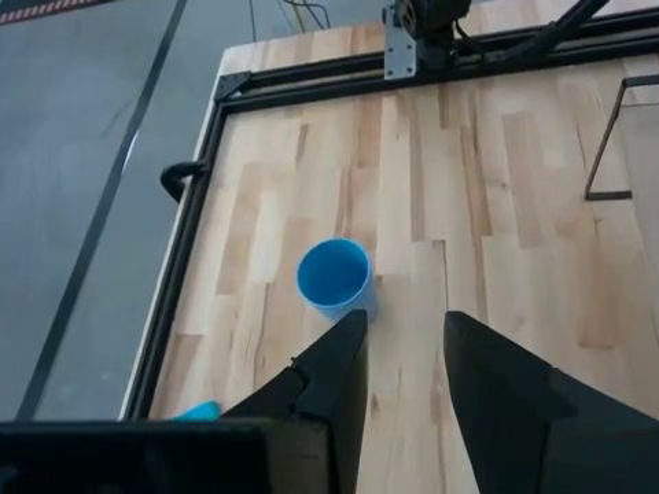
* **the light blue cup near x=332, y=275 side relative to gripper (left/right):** Left.
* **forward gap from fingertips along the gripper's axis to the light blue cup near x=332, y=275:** 15.1 inches.
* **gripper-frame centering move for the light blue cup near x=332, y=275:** Left by 2.0 inches, down by 5.8 inches.
